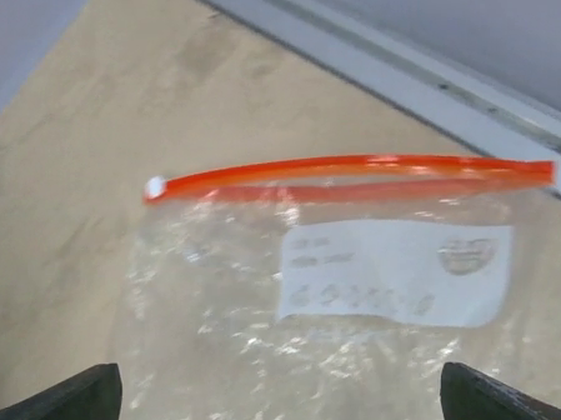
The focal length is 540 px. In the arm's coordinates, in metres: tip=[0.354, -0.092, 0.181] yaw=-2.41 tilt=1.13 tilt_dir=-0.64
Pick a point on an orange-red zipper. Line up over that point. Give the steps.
Orange-red zipper: at (462, 175)
Spot straight below the gripper: (399, 409)
Error right in the picture ~ 0.050 m
Error up in the picture ~ 0.111 m
Picture right, in the arm's axes = (cos(yaw), sin(yaw)) = (cos(-2.41), sin(-2.41)) = (-0.744, -0.668)
Picture up, in the arm's axes = (-sin(yaw), cos(yaw)) = (0.668, -0.744)
Move = error right * picture right + error up * picture up = 0.050 * (-0.744, -0.668) + 0.111 * (0.668, -0.744) = (0.037, -0.116) m
Target = tip + move = (0.354, -0.092) + (0.037, -0.116) = (0.391, -0.208) m
Distance to move = sqrt(0.037**2 + (-0.116)**2) = 0.122 m
Lined up before moving (within 0.02 m)? 0.122 >= 0.02, so no
